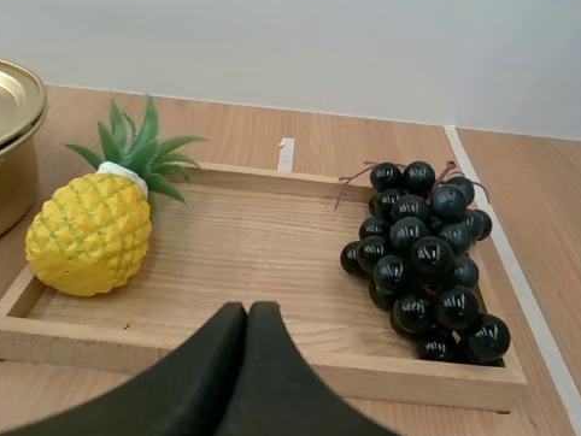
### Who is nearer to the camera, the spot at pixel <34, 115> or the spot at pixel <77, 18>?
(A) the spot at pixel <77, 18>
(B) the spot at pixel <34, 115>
B

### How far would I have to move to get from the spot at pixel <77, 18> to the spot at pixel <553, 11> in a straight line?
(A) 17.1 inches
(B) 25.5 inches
A

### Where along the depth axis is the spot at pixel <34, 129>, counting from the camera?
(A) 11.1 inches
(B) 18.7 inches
A

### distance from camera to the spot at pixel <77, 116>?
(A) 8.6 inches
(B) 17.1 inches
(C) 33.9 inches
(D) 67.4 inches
B

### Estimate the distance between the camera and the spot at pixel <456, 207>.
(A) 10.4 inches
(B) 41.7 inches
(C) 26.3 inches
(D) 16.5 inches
A

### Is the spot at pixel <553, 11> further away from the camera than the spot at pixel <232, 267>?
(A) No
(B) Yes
B

